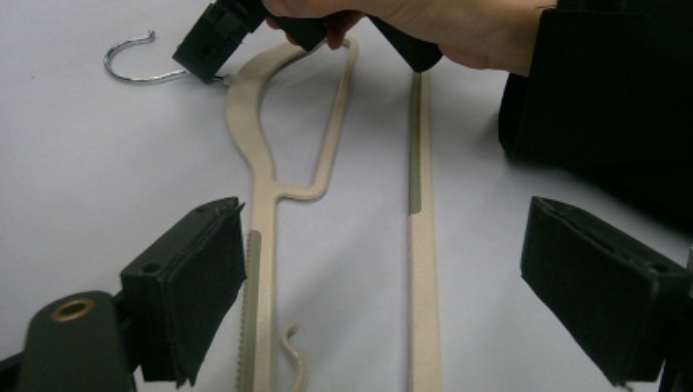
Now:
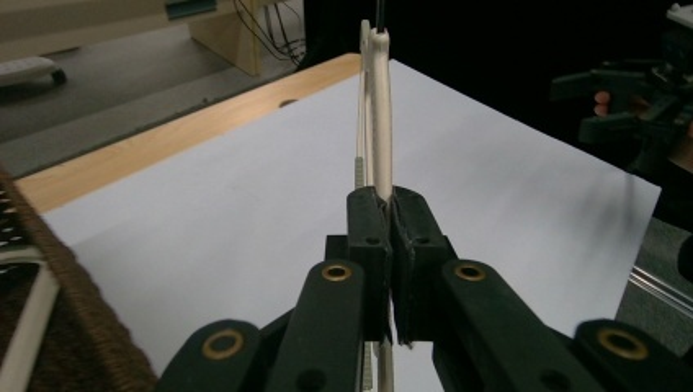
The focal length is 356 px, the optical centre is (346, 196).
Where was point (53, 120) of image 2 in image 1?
out of view
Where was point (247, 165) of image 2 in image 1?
out of view
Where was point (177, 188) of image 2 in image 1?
out of view
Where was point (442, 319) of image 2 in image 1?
on the gripper
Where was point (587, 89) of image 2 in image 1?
moved
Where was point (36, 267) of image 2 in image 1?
out of view
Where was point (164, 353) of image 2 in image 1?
out of view
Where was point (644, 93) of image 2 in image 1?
out of view
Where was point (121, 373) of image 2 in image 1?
out of view
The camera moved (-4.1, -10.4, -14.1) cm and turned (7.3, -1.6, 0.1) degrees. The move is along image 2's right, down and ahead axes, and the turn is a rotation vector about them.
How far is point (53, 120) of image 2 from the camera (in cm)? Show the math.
Match in image 1: out of view, so can't triangulate
Depth by eye ≈ 136.8 cm
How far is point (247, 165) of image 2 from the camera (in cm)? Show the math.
Match in image 1: out of view, so can't triangulate
Depth by eye ≈ 45.4 cm
